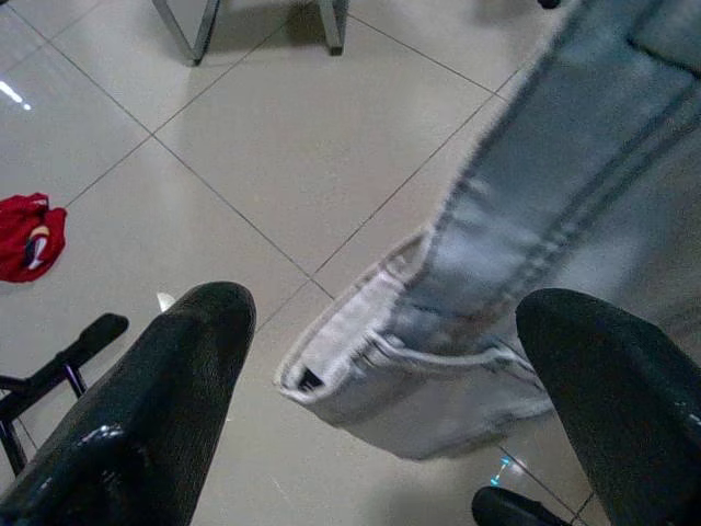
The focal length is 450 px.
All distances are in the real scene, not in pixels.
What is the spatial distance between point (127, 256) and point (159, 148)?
269mm

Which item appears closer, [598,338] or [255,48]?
[598,338]

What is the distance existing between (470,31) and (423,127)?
11.12 inches

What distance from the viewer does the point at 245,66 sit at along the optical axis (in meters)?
1.068

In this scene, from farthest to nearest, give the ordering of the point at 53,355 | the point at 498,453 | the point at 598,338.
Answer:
the point at 53,355, the point at 498,453, the point at 598,338

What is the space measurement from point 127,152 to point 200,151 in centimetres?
18.4

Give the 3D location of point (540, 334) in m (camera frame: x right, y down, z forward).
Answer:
(0.040, 0.015, 0.094)

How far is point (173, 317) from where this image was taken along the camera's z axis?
0.076 meters

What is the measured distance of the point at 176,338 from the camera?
6.9cm

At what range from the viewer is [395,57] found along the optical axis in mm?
1013

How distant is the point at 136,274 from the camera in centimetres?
90.7

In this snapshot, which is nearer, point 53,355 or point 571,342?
point 571,342

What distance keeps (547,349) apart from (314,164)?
2.919 feet

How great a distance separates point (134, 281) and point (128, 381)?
93.9 cm

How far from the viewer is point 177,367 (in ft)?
0.212

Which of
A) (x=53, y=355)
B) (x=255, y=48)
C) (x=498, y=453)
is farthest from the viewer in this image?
(x=255, y=48)

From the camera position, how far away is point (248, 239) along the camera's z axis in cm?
90.4

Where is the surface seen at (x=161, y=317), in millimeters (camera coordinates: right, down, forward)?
(-33, 9, 77)

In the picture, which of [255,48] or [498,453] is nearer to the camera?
[498,453]

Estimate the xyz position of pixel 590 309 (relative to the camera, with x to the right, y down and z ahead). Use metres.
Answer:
(0.044, 0.008, 0.081)

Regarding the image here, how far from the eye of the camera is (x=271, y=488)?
2.389 feet

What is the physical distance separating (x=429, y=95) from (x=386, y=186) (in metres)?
0.240

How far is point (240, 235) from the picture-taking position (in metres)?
0.910
